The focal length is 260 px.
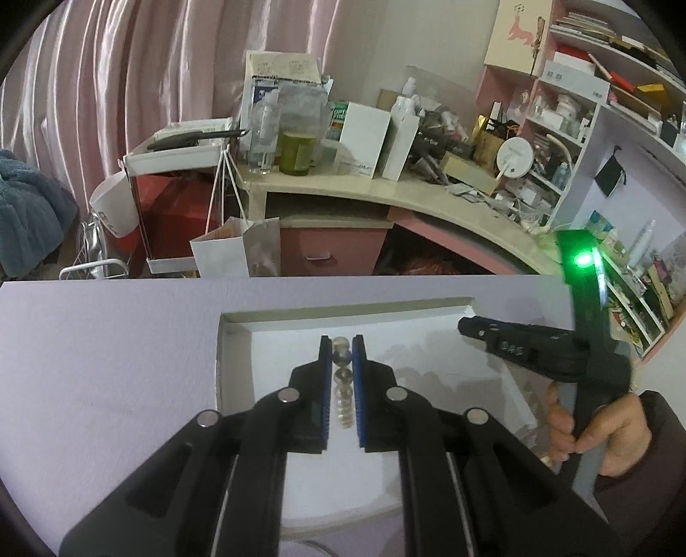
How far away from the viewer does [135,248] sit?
0.466 m

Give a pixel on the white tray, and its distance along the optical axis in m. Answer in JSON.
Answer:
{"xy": [231, 318], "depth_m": 0.224}

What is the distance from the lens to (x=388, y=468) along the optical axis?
16.9 cm

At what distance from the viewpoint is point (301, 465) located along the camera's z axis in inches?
6.29

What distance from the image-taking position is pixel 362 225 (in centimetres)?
67.4

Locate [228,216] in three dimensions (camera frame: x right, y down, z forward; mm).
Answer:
(-250, -141, 531)

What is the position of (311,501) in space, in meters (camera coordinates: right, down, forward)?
(-0.023, 0.160, 0.140)

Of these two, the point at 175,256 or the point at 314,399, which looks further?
the point at 175,256

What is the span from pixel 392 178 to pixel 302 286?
20.67 inches

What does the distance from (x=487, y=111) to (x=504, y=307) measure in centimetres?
107.2

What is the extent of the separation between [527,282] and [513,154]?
2.019 feet

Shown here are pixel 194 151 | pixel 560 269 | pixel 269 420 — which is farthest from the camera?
pixel 560 269

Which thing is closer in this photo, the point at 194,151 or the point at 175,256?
the point at 194,151

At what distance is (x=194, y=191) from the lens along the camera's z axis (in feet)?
1.772

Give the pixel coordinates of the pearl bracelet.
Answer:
(342,385)

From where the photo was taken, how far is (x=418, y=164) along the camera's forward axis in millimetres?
782

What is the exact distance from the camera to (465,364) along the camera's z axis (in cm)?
26.0

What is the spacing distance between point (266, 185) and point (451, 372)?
1.549 ft

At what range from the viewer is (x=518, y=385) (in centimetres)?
23.8
